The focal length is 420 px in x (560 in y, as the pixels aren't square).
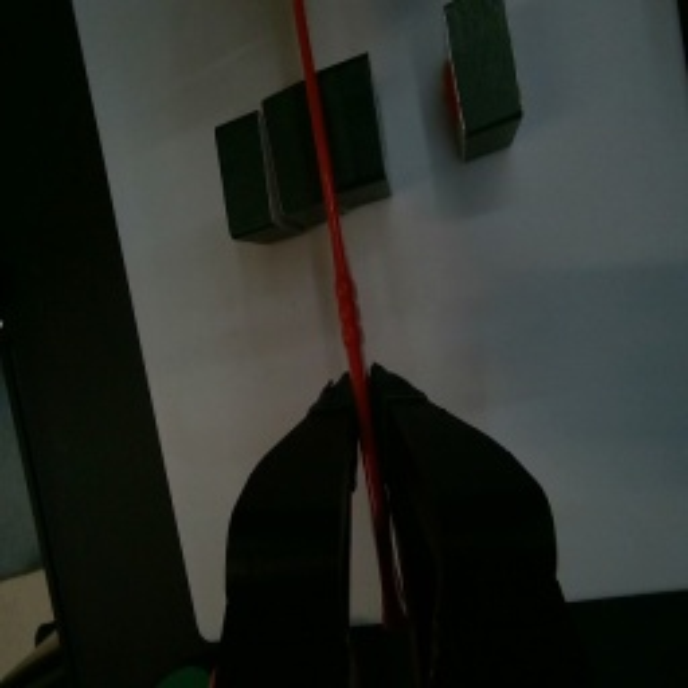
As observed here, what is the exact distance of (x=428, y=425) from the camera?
100 millimetres

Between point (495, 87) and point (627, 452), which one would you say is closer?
point (495, 87)

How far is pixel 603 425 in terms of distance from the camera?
0.614 feet

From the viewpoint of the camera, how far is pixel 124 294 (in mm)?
248

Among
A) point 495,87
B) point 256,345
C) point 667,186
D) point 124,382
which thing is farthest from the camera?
point 124,382

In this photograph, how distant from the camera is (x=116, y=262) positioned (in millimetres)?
248

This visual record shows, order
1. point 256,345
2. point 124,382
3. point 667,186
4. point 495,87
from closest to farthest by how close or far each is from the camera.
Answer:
point 495,87 → point 667,186 → point 256,345 → point 124,382

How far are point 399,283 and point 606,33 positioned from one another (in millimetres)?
118

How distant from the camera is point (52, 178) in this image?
0.838 ft

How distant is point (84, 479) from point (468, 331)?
245mm

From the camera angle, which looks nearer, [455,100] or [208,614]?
[455,100]

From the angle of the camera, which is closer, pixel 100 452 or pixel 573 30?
pixel 573 30

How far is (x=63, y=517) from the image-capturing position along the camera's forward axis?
0.273 metres

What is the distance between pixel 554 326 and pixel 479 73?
0.090 meters

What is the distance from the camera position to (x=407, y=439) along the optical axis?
9.5 centimetres

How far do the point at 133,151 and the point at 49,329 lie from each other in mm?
103

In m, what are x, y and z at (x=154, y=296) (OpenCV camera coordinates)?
(-0.111, -0.021, 0.242)

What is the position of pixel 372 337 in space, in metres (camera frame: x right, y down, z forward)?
(0.013, -0.003, 0.211)

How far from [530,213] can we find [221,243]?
0.157 metres

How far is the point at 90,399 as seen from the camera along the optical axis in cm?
26.0

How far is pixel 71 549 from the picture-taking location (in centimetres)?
27.3

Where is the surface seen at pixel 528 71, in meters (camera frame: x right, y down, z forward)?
(0.081, -0.091, 0.186)

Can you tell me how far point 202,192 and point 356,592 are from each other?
0.595 ft
